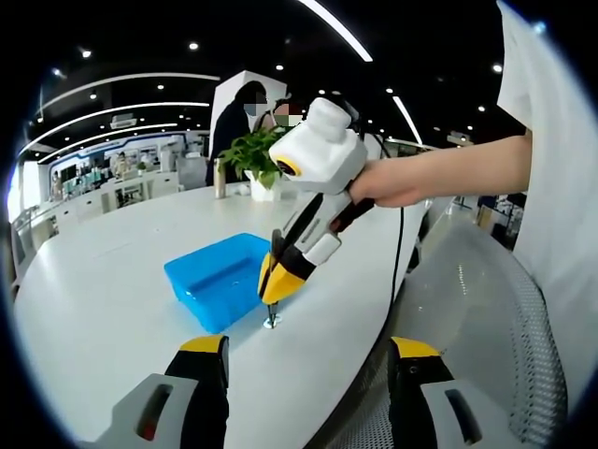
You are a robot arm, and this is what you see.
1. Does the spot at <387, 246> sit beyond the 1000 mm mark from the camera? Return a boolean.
False
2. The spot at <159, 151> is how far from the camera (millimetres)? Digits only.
3557
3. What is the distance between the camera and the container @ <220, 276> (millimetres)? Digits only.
303
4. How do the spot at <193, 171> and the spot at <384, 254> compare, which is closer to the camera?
spot at <384, 254>
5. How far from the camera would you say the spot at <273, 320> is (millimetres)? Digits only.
233
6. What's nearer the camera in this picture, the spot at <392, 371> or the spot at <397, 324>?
spot at <392, 371>
